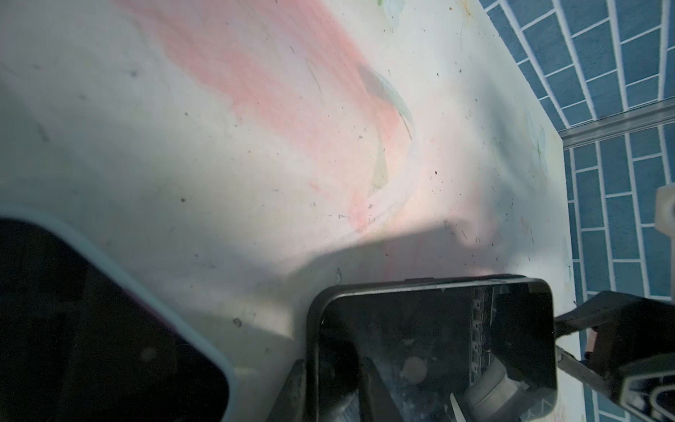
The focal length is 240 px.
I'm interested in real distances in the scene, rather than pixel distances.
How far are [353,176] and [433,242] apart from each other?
81mm

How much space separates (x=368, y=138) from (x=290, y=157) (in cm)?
5.3

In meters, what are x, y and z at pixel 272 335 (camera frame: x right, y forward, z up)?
(-0.024, 0.088, -0.044)

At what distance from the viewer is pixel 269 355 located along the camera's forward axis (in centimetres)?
8.6

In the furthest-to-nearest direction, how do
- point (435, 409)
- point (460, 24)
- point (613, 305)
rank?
1. point (460, 24)
2. point (613, 305)
3. point (435, 409)

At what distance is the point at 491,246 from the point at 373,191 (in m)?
0.165

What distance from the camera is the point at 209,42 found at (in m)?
0.090

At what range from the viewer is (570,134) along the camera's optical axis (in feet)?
1.875

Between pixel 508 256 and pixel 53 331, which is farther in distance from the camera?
pixel 508 256

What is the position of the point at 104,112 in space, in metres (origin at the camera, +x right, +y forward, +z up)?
(-0.065, 0.068, 0.025)

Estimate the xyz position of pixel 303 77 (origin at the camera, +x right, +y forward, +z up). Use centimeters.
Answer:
(-1.6, 11.5, 5.6)

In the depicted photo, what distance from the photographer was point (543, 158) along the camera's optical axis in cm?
41.0

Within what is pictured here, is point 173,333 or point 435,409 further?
point 435,409

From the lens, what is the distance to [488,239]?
23.1 cm

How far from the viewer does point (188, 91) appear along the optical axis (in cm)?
8.3

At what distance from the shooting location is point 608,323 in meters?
0.151

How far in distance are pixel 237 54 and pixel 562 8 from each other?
43.3 centimetres

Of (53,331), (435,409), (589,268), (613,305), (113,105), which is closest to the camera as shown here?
(53,331)

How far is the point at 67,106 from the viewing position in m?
0.064

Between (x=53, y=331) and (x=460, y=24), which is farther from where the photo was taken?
(x=460, y=24)

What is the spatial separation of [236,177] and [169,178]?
2.1 cm

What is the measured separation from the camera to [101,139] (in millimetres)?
67
